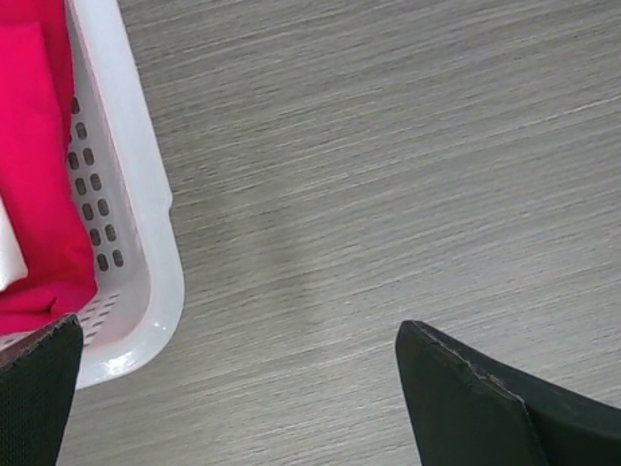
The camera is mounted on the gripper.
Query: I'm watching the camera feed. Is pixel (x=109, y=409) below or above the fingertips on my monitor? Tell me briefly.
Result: In the image, pixel (x=109, y=409) is below the fingertips.
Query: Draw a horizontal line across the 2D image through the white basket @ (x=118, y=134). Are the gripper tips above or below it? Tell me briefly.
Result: The gripper tips appear below the white basket @ (x=118, y=134) in the 2D image.
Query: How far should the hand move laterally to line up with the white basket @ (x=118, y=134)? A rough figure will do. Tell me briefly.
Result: Maybe 5 cm left.
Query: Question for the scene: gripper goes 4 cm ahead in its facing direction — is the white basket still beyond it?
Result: Yes.
